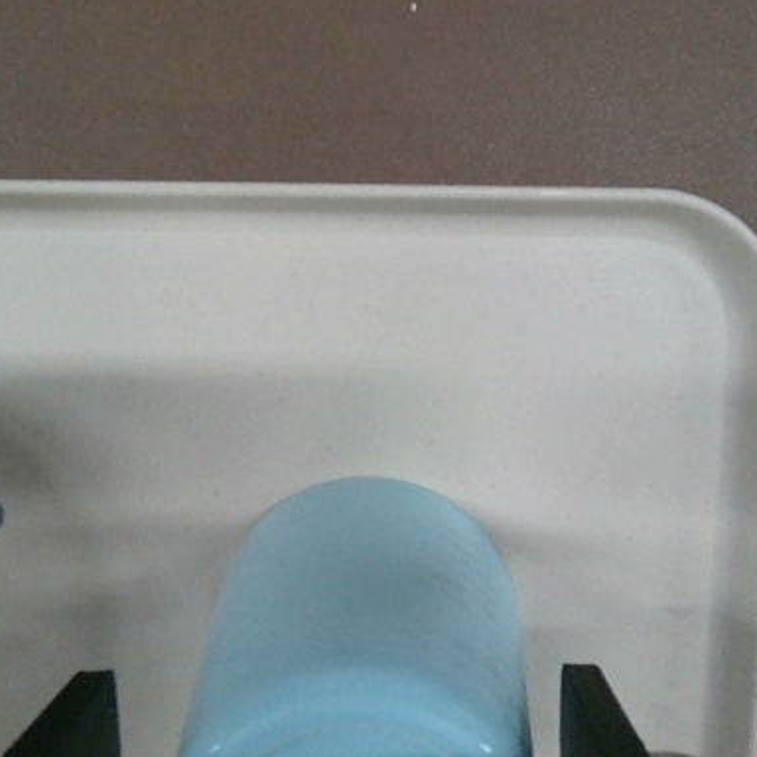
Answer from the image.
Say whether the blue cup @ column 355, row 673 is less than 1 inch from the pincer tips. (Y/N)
N

